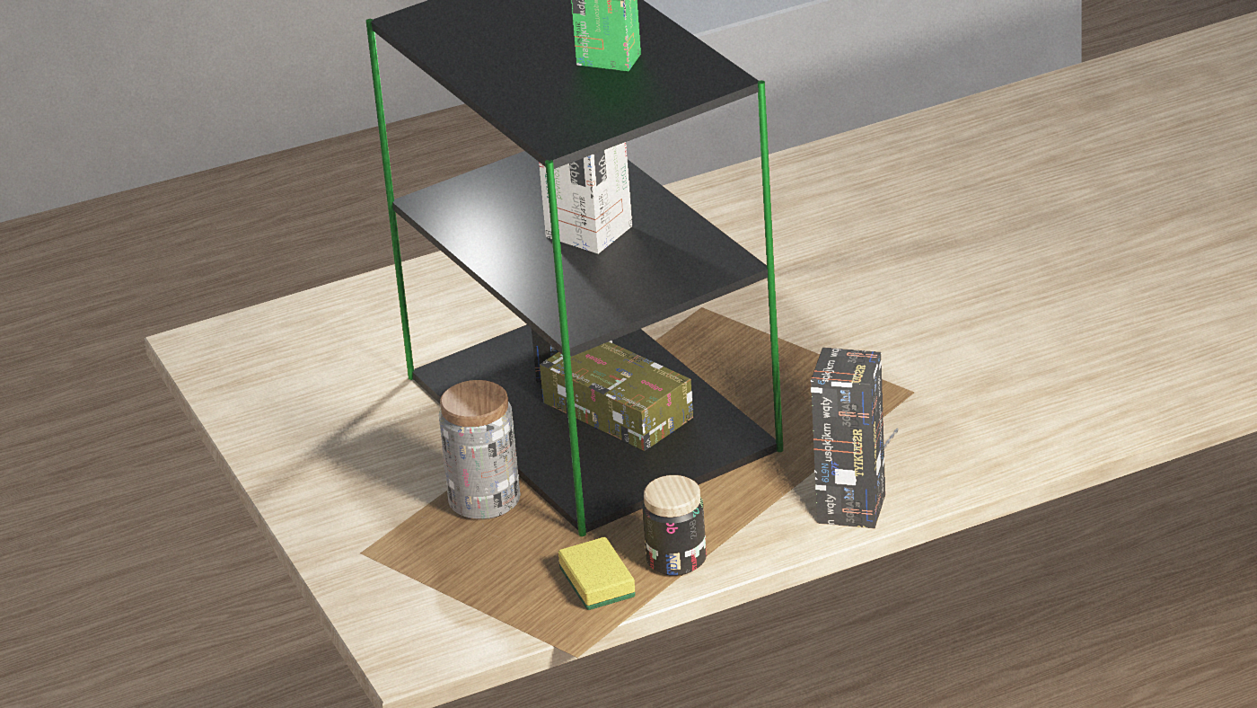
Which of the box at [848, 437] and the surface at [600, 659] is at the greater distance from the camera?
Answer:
surface at [600, 659]
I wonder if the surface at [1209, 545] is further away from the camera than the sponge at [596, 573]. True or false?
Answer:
true
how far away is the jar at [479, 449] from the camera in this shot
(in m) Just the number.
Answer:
4.21
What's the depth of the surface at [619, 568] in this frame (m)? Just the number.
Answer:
4.13
